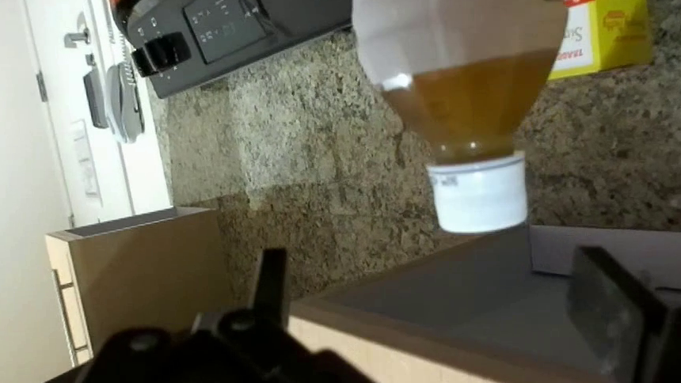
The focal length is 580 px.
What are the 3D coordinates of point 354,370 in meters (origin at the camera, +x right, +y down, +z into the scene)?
(0.002, 0.030, 0.095)

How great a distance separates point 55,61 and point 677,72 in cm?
219.6

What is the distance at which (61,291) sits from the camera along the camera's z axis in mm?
1146

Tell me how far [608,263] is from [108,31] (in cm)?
163.9

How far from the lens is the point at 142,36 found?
1076 mm

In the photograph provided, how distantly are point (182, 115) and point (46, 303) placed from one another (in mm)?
1714

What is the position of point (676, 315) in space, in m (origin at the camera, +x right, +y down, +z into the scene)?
(0.070, 0.026, 0.122)

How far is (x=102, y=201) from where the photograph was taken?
2036mm

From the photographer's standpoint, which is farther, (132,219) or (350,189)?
(132,219)

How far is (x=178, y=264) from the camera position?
3.873 ft

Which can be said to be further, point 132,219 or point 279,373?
point 132,219

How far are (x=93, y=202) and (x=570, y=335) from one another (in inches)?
79.53

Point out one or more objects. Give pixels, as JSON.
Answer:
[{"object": "bottle", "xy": [460, 19]}]

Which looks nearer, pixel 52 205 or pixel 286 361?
pixel 286 361

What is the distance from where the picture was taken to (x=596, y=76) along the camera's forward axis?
1.638 ft

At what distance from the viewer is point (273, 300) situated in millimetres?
128

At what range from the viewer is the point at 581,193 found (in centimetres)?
53.2

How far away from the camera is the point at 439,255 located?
52.1 centimetres
